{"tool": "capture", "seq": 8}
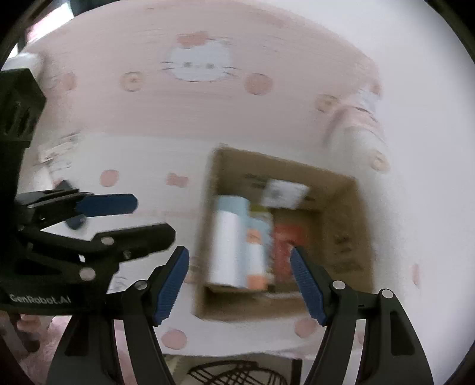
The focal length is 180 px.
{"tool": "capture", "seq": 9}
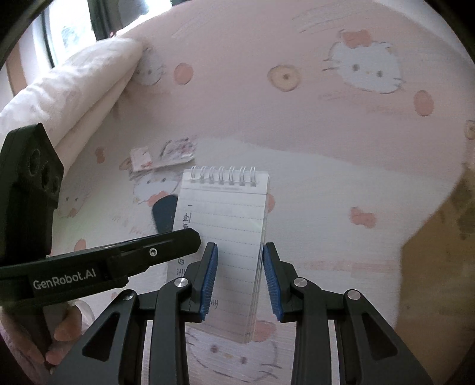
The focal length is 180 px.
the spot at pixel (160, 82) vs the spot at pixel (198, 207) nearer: The spot at pixel (198, 207)
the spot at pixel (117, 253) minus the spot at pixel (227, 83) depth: -0.22m
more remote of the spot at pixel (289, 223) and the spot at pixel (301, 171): The spot at pixel (301, 171)
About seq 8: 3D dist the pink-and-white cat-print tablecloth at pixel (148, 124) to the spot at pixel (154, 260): 0.38m
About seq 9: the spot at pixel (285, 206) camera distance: 0.28m
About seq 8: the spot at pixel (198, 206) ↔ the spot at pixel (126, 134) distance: 0.31m
